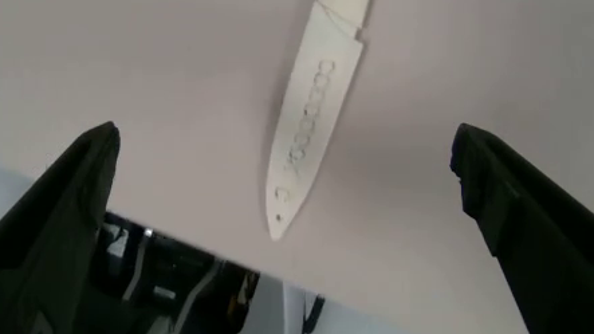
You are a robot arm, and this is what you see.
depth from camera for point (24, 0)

Looks like 18.8 cm.

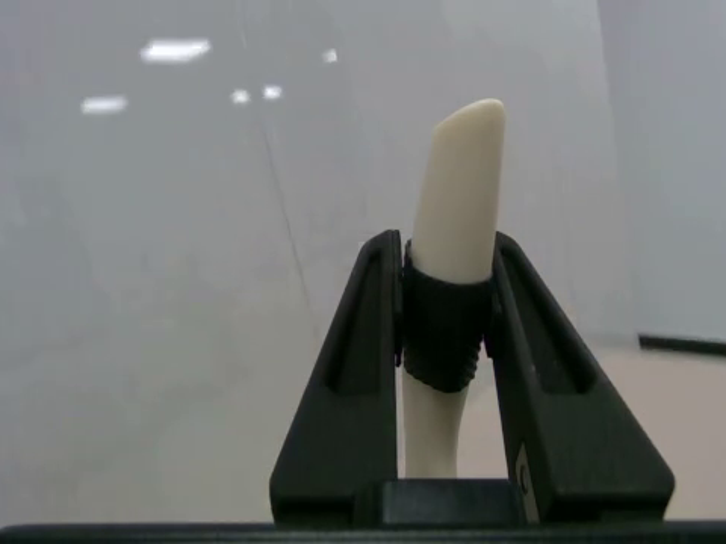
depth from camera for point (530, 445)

Looks like 7.0 cm.

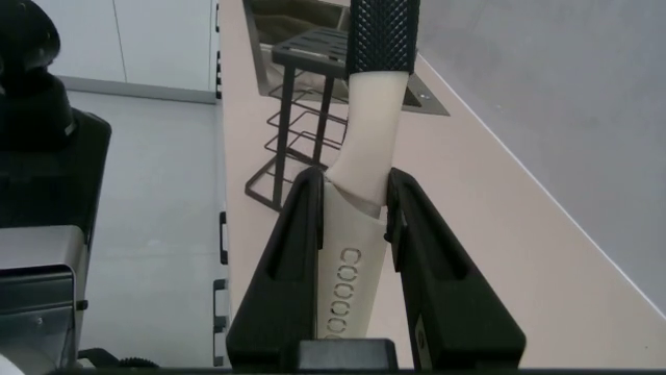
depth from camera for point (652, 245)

Looks like 43.9 cm.

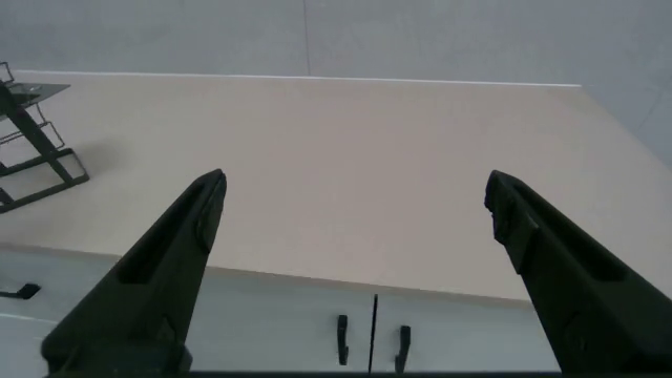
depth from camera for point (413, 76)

Looks like 73.9 cm.

